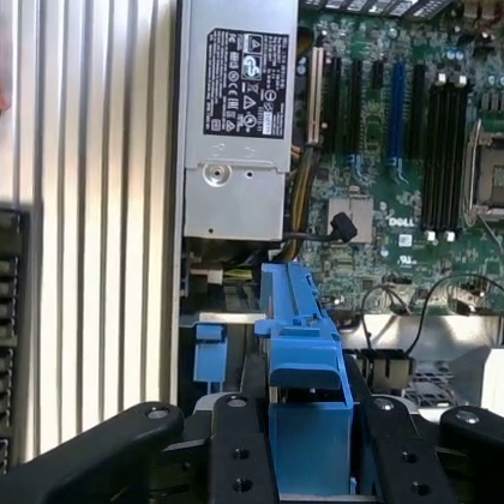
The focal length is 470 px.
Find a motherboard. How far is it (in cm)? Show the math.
Pixel: (451, 179)
Edge pixels: (443, 277), (445, 19)
Apparent span = √((445 - 443)² + (277 - 19)²) = 258 px
Actual span ≈ 25.4 cm
Depth = focal length × actual span / apparent span = 470 × 25.4 / 258 = 46.3 cm
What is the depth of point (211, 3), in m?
0.29
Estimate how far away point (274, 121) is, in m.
0.30
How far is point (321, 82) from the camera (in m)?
0.43
